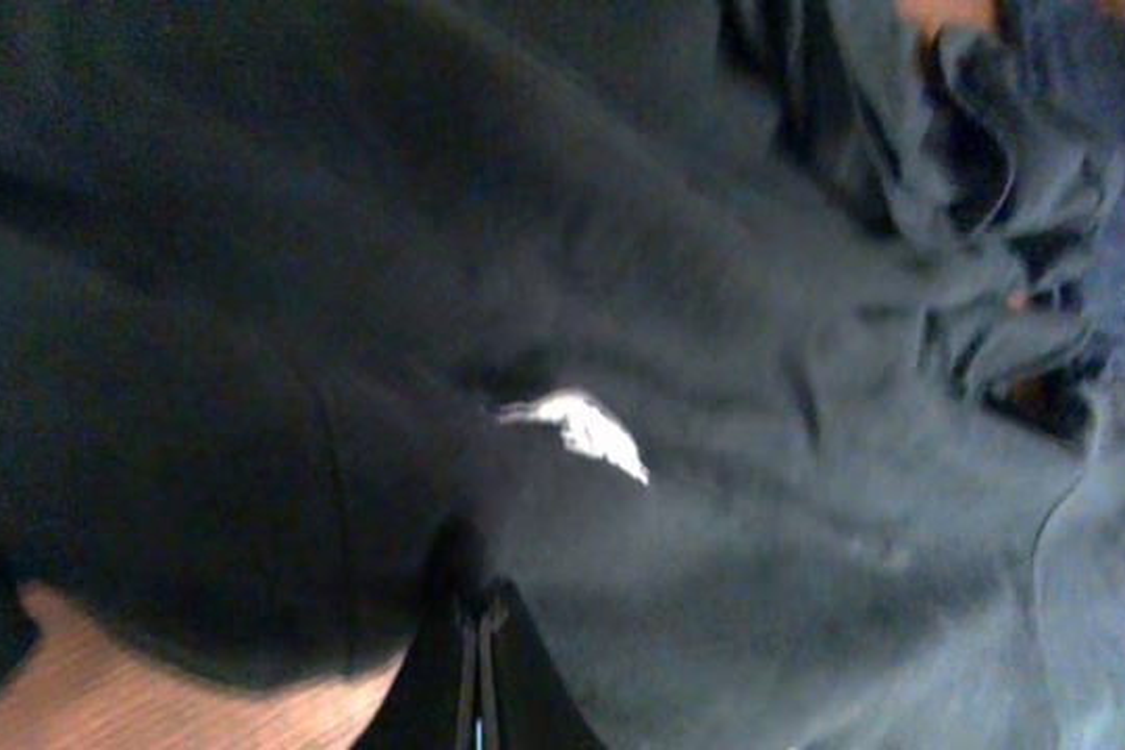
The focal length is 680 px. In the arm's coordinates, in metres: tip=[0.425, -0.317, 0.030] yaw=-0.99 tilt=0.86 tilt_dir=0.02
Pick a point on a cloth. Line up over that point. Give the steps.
Cloth: pixel (236, 238)
Spot straight below the gripper: (376, 597)
Gap right in the picture ≈ -0.031 m
Gap up in the picture ≈ 0.066 m
Picture right, in the arm's axes = (cos(yaw), sin(yaw)) = (cos(-0.99), sin(-0.99)) = (0.549, -0.836)
Picture up, in the arm's axes = (-sin(yaw), cos(yaw)) = (0.836, 0.549)
Move = gap right · picture right + gap up · picture up = -0.031 · (0.549, -0.836) + 0.066 · (0.836, 0.549) = (0.038, 0.062) m
New position = tip + move = (0.425, -0.317) + (0.038, 0.062) = (0.463, -0.255) m
Length of the move = √(0.038² + 0.062²) = 0.073 m
Lined up to begin with (within 0.02 m)? 0.073 ≥ 0.02, so no
